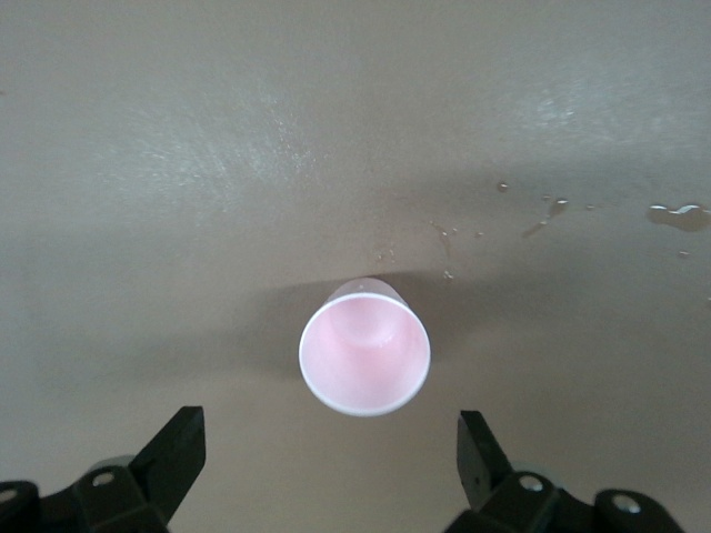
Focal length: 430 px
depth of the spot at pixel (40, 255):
32.4 centimeters
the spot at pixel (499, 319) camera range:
33.7 centimeters
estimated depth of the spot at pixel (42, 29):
29.0 centimeters
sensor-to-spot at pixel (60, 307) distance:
33.3 centimeters
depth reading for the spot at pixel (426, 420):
35.6 centimeters
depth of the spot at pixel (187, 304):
33.3 centimeters
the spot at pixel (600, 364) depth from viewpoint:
34.6 centimeters
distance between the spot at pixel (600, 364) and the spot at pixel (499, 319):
9.4 centimeters
